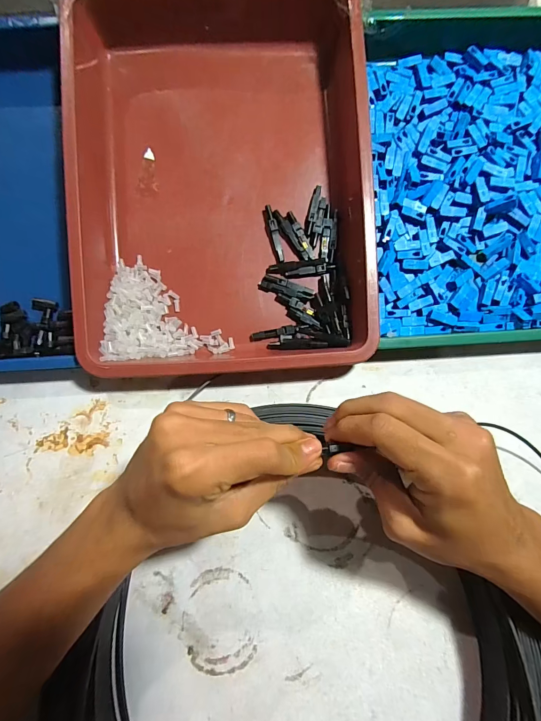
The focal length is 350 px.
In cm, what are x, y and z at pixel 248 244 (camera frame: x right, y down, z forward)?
(-2.3, -11.7, 36.2)

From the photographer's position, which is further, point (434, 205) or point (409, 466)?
point (434, 205)

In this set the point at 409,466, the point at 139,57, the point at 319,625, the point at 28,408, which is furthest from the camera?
the point at 139,57

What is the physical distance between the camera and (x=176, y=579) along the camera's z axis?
0.27 meters

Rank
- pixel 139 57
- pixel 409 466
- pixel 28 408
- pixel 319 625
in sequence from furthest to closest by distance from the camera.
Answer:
pixel 139 57 > pixel 28 408 > pixel 319 625 > pixel 409 466

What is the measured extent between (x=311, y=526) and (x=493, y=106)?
437mm

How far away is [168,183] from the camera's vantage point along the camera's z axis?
1.190 feet

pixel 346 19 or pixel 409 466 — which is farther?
pixel 346 19

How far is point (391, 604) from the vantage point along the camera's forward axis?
0.854 ft

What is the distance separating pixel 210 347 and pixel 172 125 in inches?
9.01

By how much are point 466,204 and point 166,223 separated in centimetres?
30.0

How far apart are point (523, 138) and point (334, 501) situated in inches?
15.65

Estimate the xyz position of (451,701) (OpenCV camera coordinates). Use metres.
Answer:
(0.122, 0.232, 0.233)

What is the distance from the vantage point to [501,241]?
36.2 centimetres

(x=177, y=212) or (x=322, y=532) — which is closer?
(x=322, y=532)

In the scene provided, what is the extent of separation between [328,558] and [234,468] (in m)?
0.16

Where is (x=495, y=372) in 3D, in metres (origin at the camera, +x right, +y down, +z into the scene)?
(0.220, 0.012, 0.350)

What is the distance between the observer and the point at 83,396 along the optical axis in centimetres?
33.1

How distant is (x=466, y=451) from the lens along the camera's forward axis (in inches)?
7.15

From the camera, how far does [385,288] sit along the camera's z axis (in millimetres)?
352

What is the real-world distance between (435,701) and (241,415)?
0.24 m

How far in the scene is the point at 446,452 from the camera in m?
0.18

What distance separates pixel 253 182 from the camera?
36.4 centimetres
